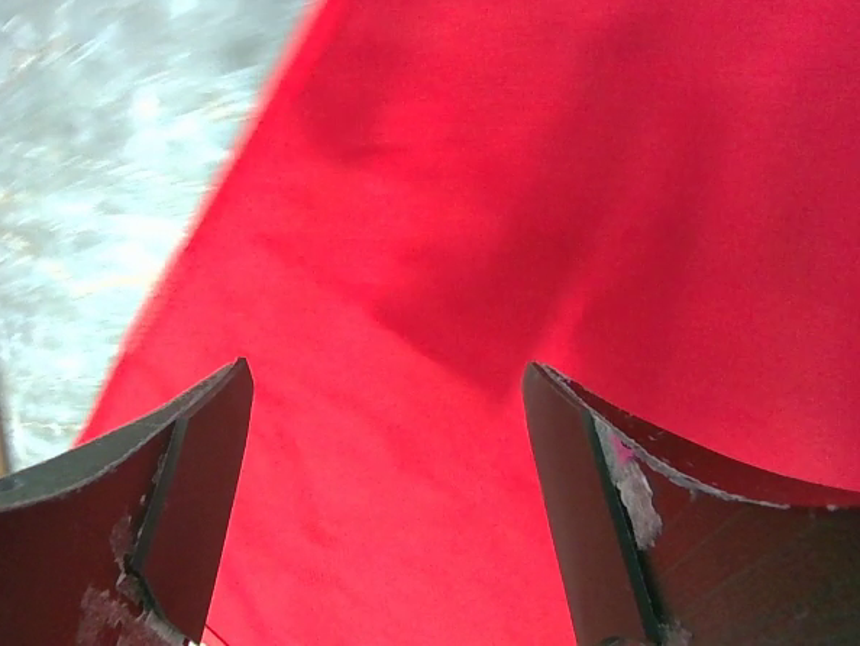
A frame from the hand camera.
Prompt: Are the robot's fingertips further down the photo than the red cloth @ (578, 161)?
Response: Yes.

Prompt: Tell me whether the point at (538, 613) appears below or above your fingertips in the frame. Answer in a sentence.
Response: The point at (538, 613) appears below the fingertips in the frame.

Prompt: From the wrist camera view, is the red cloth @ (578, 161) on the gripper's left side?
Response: No.

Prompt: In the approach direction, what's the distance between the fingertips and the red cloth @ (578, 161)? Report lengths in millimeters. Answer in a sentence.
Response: Measured along the approach axis, the fingertips are short of the red cloth @ (578, 161) by 56 millimeters.

